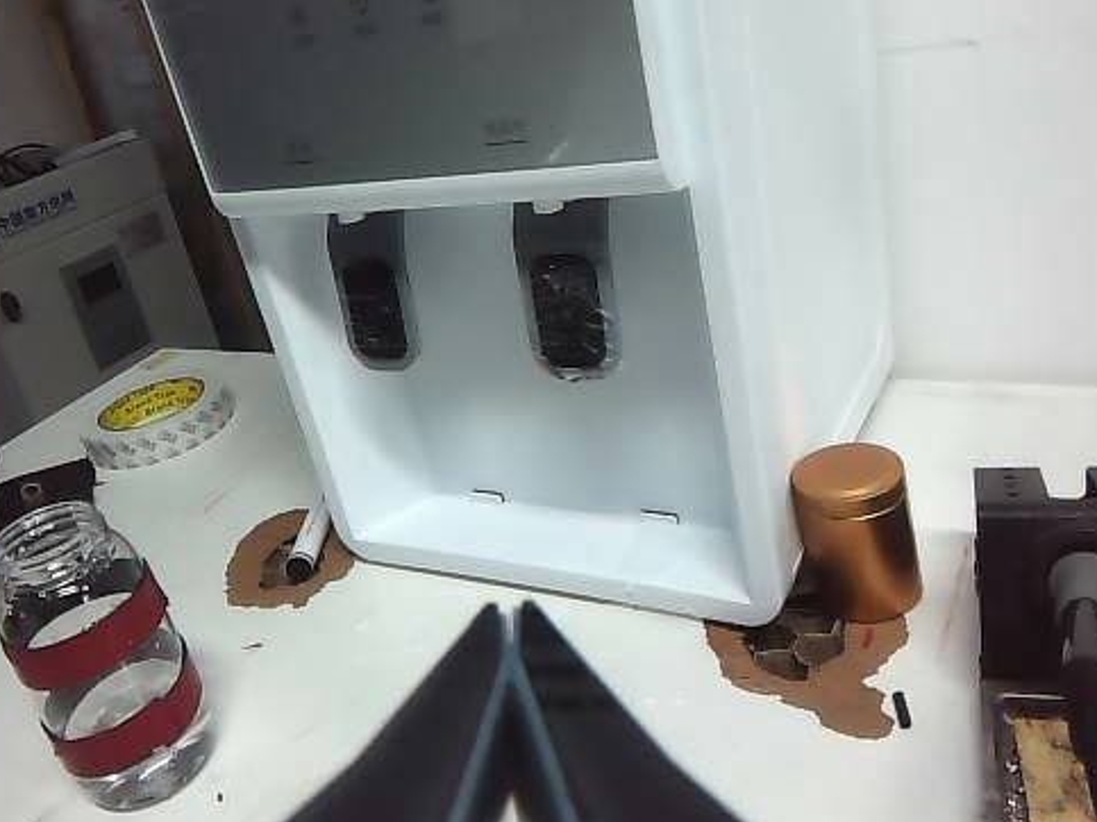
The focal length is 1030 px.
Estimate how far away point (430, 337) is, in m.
0.53
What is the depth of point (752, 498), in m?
0.44
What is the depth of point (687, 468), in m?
0.50
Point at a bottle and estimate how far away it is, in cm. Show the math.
Location: (96, 646)
Edge pixels: (27, 512), (170, 796)
Size in pixels = √((170 - 27)² + (796 - 512)²) = 318 px
Physical size ≈ 13.8 cm
Depth = focal length · physical size / size in pixels = 1030 · 13.8 / 318 = 44.7 cm
